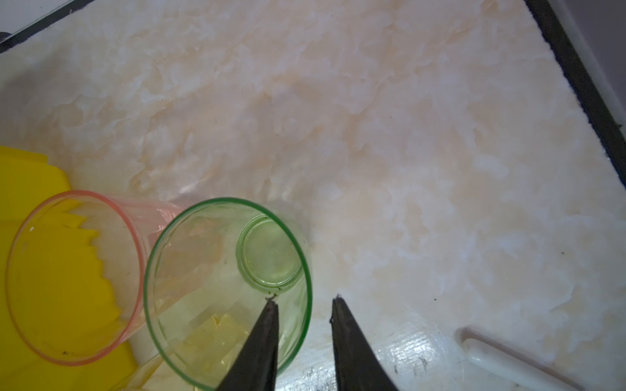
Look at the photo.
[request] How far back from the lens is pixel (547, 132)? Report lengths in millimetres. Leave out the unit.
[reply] 172
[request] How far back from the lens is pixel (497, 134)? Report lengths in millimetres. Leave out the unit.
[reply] 176
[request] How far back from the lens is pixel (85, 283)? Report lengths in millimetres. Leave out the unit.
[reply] 192
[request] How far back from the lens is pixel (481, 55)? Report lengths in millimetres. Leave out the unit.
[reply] 182
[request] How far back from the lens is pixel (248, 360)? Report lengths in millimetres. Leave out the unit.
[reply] 63
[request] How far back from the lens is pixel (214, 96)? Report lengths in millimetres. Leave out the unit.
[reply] 211
